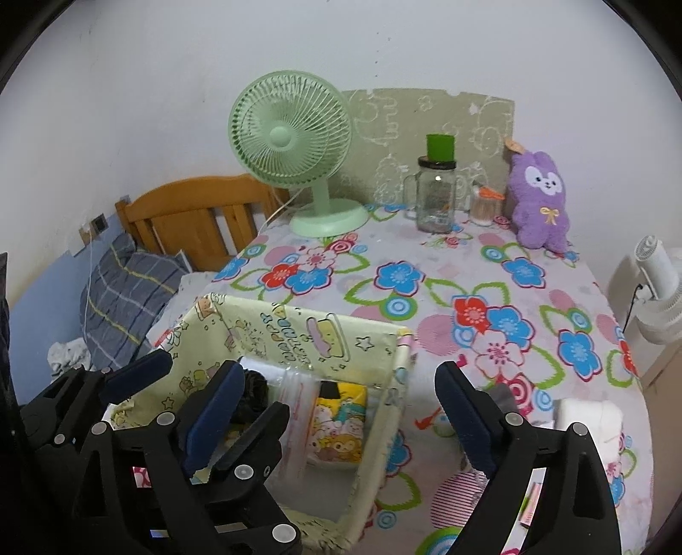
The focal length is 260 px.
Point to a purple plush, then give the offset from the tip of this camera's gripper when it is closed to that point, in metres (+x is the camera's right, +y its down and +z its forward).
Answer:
[539, 201], offset (0.385, -0.212, 0.243)

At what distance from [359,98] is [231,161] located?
40.3 cm

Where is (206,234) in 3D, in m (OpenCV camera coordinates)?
(-0.464, -0.204, 0.827)

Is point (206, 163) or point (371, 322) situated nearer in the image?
point (371, 322)

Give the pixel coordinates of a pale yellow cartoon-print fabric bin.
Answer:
(299, 333)

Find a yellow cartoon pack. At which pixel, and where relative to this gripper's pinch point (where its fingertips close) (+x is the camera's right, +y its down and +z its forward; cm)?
(341, 423), offset (0.1, 6.8, 6.4)

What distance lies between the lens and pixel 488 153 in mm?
453

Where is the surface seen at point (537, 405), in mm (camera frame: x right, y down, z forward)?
(206, 117, 195)

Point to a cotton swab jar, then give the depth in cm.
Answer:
[482, 209], 46.9 cm

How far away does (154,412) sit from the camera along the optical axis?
170mm

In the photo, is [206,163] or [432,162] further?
[206,163]

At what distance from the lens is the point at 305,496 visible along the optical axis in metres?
0.165

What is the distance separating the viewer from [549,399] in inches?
7.67

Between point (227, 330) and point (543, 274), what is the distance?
1.571 ft

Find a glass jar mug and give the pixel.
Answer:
[435,197]

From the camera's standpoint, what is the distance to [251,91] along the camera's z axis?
0.319 metres

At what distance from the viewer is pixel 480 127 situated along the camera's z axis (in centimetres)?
42.5

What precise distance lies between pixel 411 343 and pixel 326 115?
35.1cm

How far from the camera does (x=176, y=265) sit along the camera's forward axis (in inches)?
33.65

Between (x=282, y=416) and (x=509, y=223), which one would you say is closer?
(x=282, y=416)

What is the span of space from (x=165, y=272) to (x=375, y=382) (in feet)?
2.966

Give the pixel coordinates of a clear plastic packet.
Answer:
(294, 410)

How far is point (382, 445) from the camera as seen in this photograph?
0.397 feet
